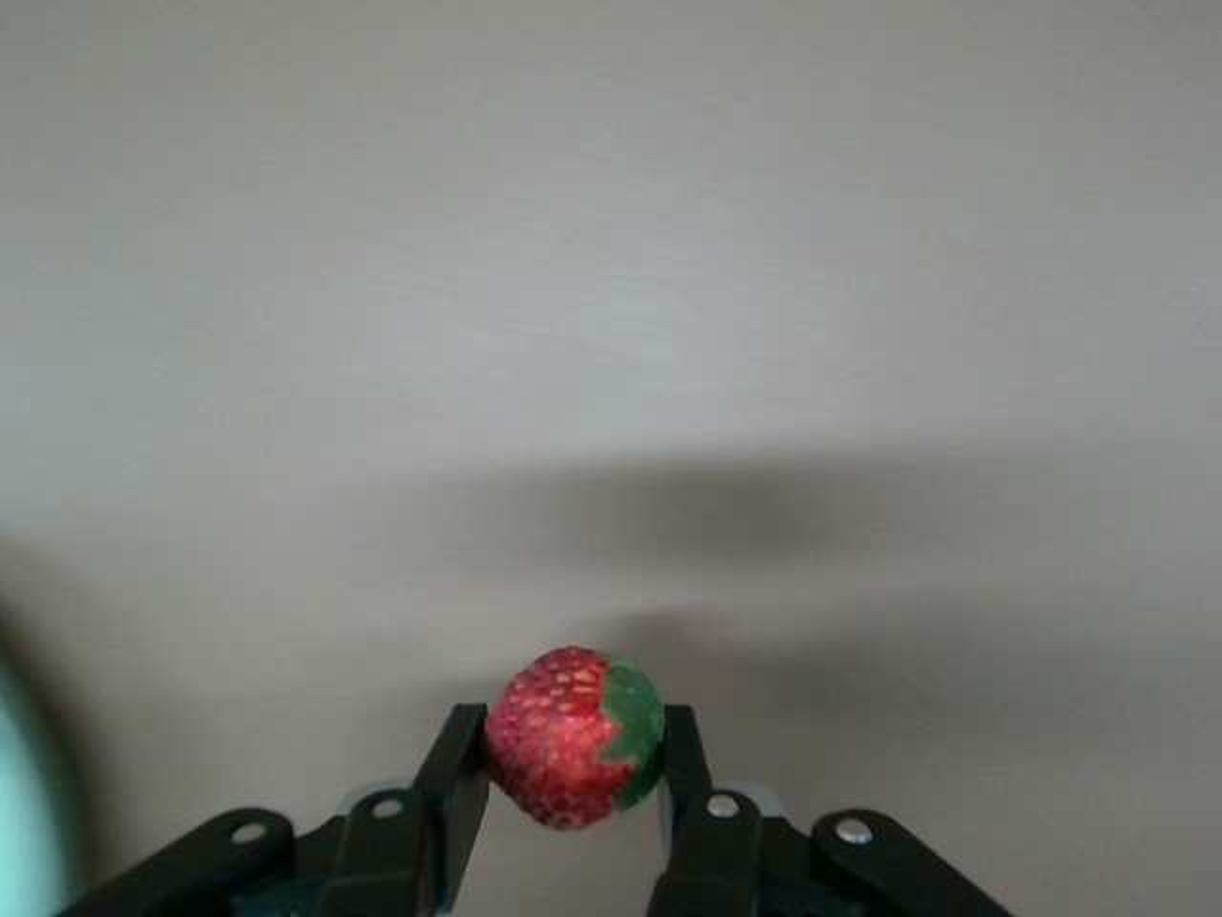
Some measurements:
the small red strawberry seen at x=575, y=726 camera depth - 13 centimeters
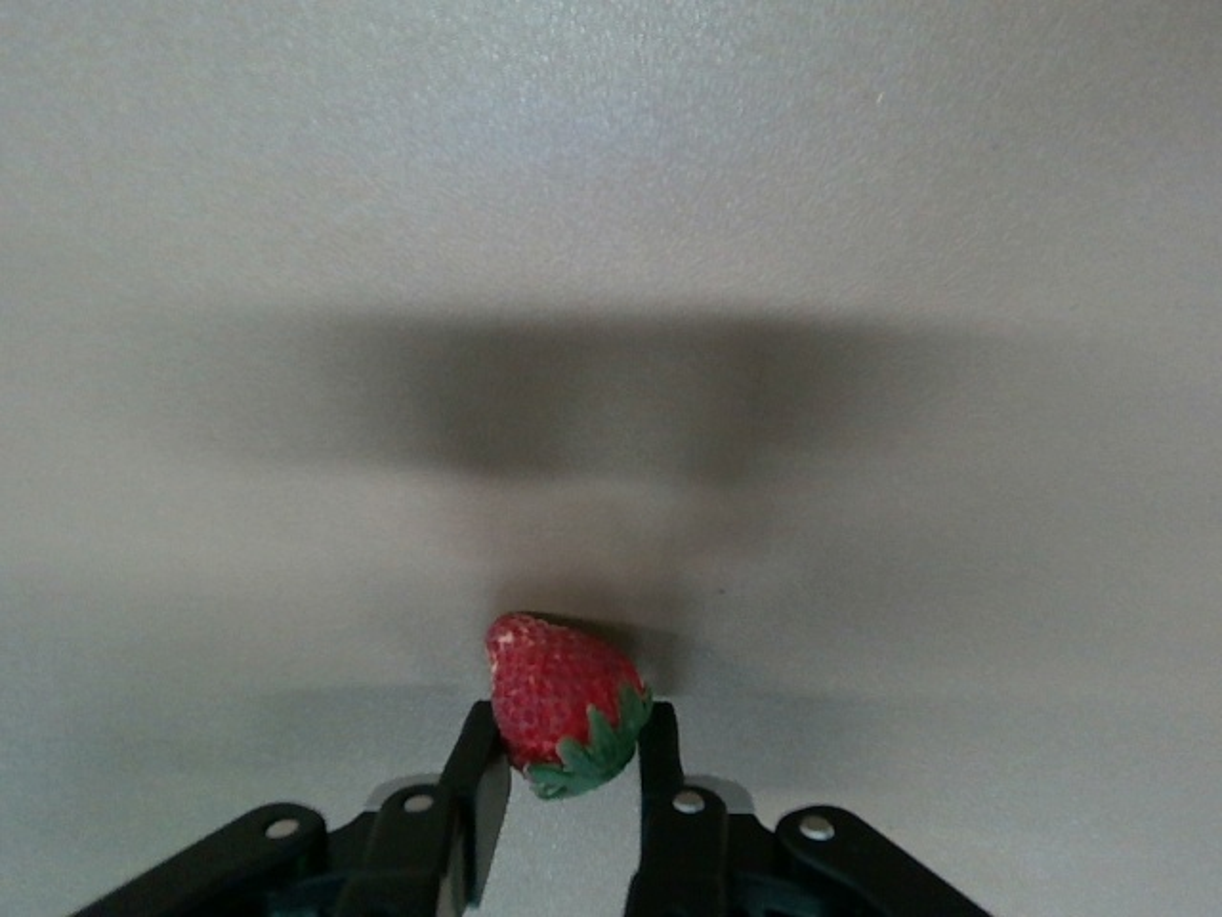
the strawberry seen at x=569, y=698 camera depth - 14 centimeters
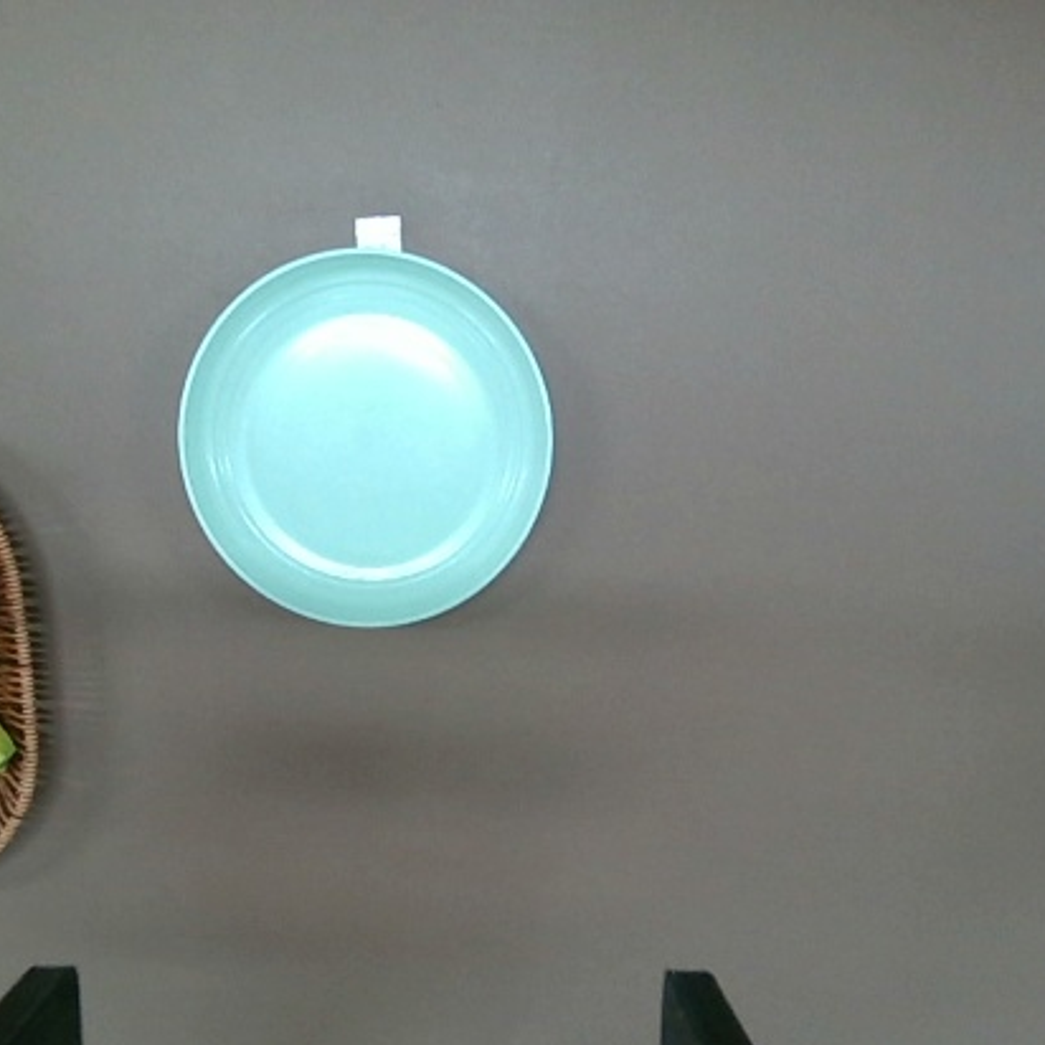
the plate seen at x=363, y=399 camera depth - 53 centimeters
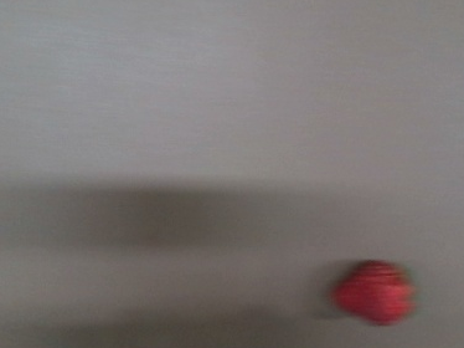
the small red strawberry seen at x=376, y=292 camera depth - 24 centimeters
